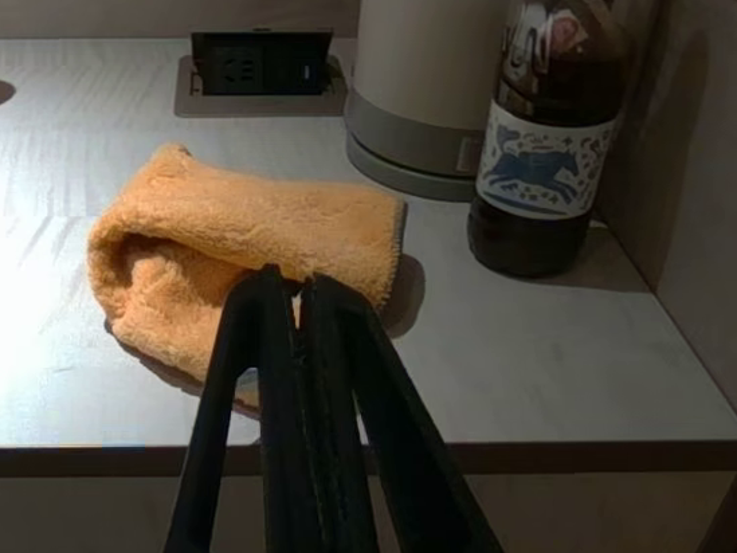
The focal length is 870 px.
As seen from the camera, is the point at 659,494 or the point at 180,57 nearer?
the point at 659,494

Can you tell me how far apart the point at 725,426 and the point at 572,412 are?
7.1 centimetres

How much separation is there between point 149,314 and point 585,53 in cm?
24.1

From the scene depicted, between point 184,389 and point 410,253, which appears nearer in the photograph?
point 184,389

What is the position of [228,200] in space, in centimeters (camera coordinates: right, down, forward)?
(-7.3, -3.8, 43.8)

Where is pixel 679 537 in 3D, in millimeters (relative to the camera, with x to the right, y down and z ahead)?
(152, 131, 451)

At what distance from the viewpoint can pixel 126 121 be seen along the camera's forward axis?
64.1 cm

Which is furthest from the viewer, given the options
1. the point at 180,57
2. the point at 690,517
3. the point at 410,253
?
the point at 180,57

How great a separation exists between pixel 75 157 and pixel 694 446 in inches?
16.56

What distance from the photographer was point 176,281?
420 millimetres

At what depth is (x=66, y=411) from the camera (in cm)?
37.7

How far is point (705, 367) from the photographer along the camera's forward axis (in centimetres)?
45.4

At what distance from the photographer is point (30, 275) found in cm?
46.2

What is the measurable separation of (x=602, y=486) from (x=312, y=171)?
0.286 metres

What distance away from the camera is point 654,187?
1.628ft

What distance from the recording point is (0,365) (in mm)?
397

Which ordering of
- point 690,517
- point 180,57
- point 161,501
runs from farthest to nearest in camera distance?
point 180,57, point 690,517, point 161,501

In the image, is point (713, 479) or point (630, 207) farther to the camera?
point (630, 207)

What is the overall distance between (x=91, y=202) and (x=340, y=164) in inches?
6.77

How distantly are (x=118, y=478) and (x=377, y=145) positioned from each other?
294 millimetres

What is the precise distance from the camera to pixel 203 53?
0.699 metres

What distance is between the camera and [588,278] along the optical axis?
19.85 inches

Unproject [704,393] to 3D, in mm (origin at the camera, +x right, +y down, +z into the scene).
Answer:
(156, 57, 438)
